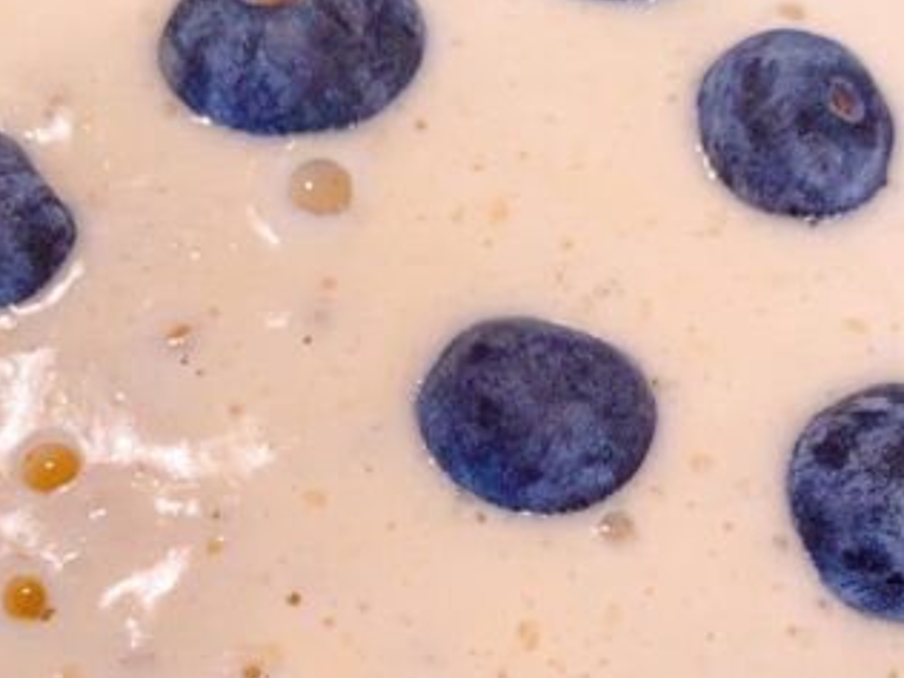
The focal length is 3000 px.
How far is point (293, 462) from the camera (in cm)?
18.4
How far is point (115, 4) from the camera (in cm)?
19.6
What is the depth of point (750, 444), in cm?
18.7
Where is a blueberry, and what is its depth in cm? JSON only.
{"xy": [293, 38], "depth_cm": 18.8}
